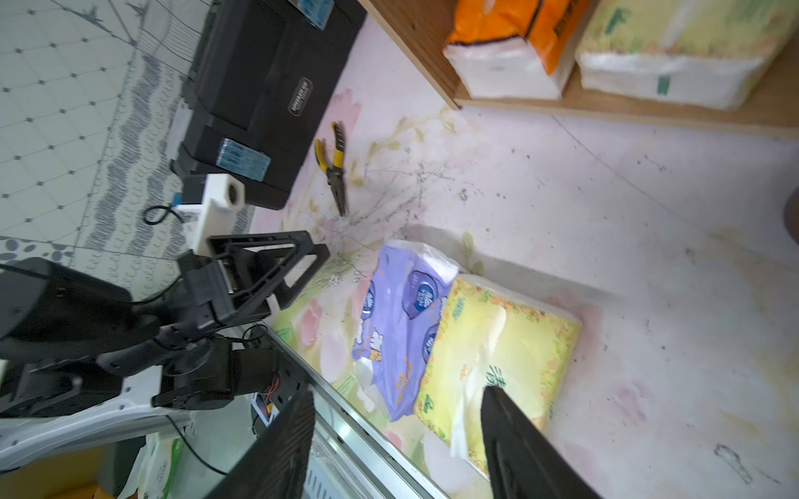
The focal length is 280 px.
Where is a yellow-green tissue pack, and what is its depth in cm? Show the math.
Pixel: (506, 338)
Edge pixels: (429, 356), (552, 401)
Apparent size = √((552 - 429)² + (401 - 356)²) = 131 px
Physical size ≈ 9.3 cm
Depth = focal length × physical size / apparent size = 280 × 9.3 / 131 = 19.9 cm
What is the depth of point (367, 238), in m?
0.392
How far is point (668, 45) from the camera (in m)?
0.164
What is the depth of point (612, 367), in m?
0.202
